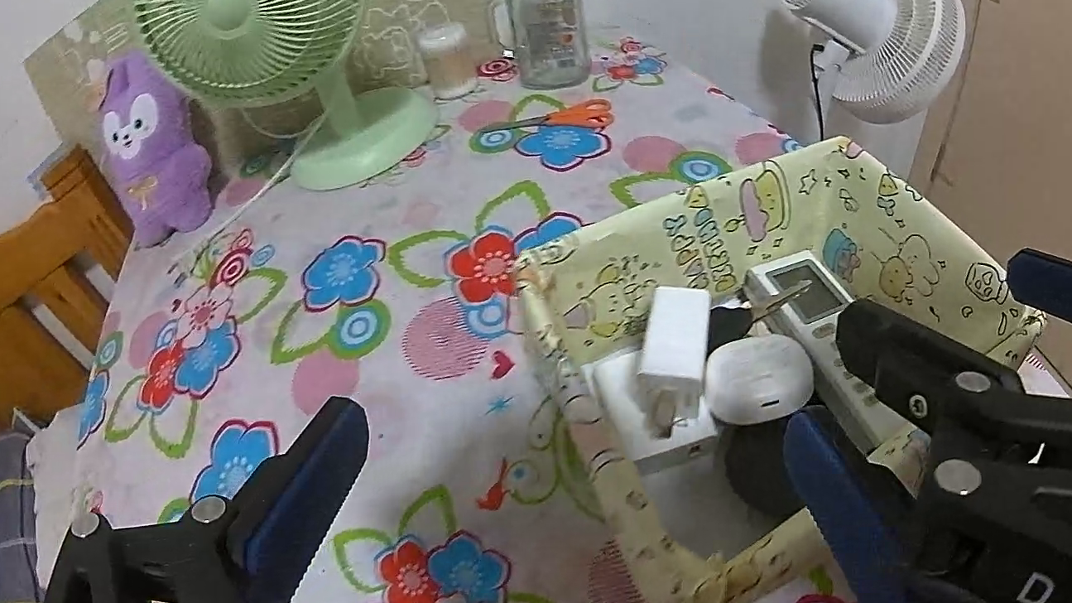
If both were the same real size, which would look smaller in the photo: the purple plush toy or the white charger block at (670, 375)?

The purple plush toy

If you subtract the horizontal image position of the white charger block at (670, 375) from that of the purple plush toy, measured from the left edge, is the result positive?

No

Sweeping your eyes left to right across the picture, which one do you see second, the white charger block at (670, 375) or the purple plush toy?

The white charger block

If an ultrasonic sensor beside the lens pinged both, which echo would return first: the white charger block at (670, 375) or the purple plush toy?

The white charger block

